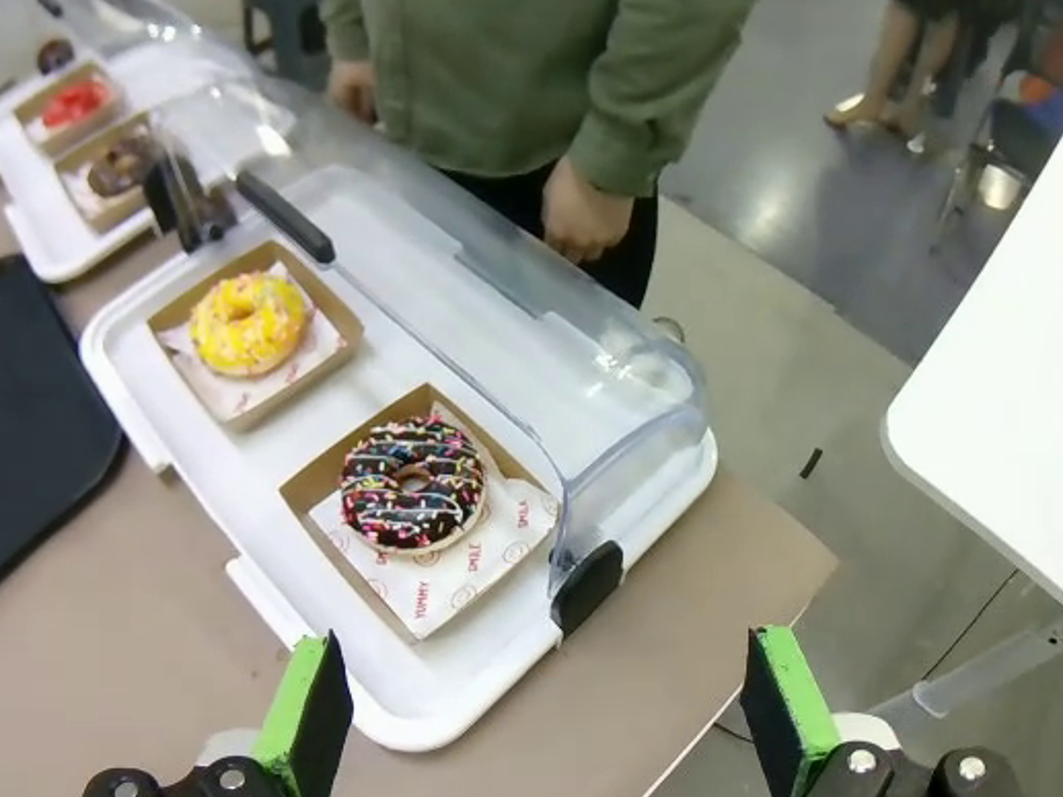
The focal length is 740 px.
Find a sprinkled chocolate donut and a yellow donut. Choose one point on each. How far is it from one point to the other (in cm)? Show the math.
Sprinkled chocolate donut: at (412, 479), depth ≈ 45.9 cm
Yellow donut: at (247, 325), depth ≈ 51.7 cm
Difference across the image ≈ 18.1 cm
Depth difference = 51.7 − 45.9 = 5.8 cm
Distance = √(difference across the image² + depth difference²) = √(18.1² + 5.8²) = 19.0 cm
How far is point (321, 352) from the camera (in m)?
0.554
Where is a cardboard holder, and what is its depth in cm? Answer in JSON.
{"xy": [348, 331], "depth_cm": 55.4}
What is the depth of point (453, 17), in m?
0.602
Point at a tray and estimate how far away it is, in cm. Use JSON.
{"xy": [420, 691], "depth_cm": 41.9}
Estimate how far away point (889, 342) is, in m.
1.845
